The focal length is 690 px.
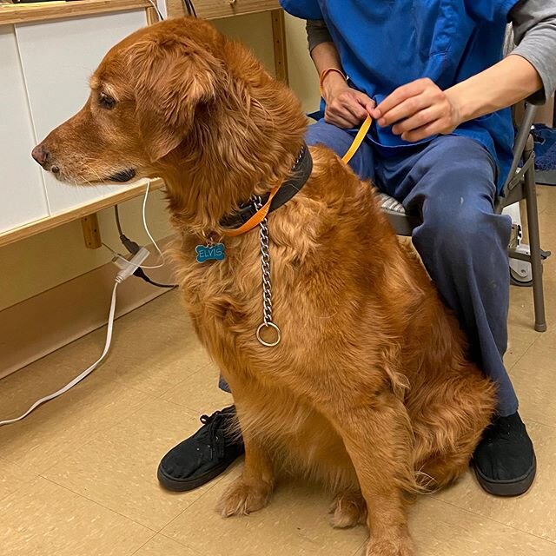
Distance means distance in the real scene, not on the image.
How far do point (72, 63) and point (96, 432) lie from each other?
87cm

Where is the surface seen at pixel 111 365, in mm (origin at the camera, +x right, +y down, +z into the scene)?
(-474, 249, 1979)

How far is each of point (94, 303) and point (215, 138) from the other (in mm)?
1297

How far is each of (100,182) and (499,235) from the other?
73 centimetres

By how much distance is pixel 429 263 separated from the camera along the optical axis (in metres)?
1.35

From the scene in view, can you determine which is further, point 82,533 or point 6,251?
point 6,251

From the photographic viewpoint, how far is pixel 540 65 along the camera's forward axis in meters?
1.28

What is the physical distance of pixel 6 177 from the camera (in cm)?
148

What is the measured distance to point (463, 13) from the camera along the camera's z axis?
52.8 inches

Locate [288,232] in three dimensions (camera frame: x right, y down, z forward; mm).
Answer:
(17, -73, 1106)

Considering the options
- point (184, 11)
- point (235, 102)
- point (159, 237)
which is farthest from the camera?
point (159, 237)

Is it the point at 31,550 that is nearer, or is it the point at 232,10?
the point at 31,550

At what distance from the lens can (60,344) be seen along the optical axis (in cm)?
211

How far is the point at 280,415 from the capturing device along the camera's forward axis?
1.26 metres

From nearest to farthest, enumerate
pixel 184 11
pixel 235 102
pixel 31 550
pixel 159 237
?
1. pixel 235 102
2. pixel 31 550
3. pixel 184 11
4. pixel 159 237

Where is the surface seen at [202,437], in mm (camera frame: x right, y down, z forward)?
(-169, 359, 1565)

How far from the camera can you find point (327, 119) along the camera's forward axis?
5.10 feet

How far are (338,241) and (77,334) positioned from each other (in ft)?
4.18

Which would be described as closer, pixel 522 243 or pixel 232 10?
pixel 232 10

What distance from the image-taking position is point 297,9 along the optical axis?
1645mm

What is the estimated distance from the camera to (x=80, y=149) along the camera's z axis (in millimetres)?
1126

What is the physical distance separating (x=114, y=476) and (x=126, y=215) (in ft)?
3.27

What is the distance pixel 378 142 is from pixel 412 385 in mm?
532
